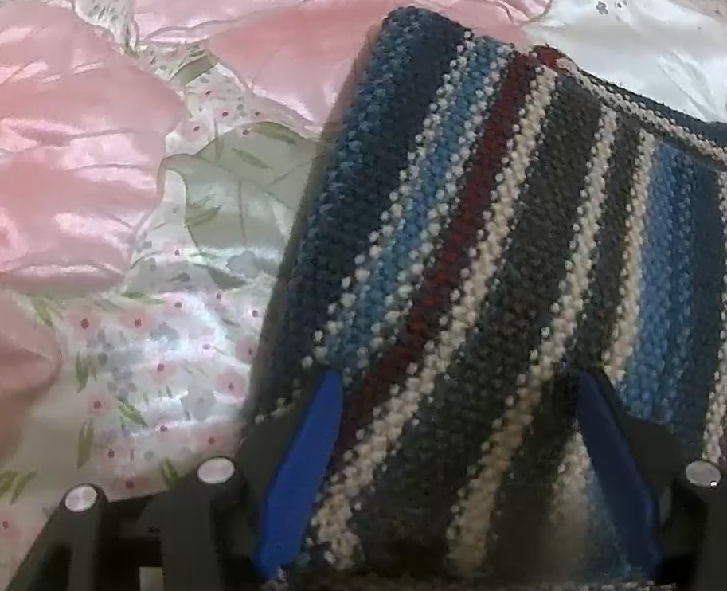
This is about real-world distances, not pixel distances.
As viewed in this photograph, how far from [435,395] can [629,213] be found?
89 millimetres

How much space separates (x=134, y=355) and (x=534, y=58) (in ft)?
0.527

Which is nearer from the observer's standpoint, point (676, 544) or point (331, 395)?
point (676, 544)

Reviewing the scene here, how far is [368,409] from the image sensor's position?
108 mm

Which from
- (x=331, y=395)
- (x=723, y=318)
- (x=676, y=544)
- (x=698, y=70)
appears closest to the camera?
(x=676, y=544)

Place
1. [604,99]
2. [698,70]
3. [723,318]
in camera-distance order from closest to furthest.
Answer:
[723,318] < [604,99] < [698,70]

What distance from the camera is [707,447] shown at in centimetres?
11.3

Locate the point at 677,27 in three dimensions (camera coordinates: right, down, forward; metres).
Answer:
(0.167, -0.149, 0.199)

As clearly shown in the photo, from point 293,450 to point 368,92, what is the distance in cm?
10.4

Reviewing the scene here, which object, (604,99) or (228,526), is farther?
(604,99)

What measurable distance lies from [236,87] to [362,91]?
0.041 m

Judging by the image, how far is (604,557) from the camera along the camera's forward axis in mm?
99

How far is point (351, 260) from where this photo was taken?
119 millimetres

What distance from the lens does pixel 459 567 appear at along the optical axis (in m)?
0.098

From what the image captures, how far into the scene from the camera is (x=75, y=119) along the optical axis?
0.419 ft

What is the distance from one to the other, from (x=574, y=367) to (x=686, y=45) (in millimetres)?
210

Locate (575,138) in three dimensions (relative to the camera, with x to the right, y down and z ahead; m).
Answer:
(0.069, -0.052, 0.146)

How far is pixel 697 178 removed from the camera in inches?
5.94

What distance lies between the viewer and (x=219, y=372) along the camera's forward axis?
10.8 cm

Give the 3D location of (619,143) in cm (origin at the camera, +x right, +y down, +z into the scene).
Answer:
(8.9, -5.3, 14.9)

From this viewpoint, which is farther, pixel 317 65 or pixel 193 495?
pixel 317 65

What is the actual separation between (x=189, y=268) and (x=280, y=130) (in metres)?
0.051

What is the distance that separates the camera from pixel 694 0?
251 mm
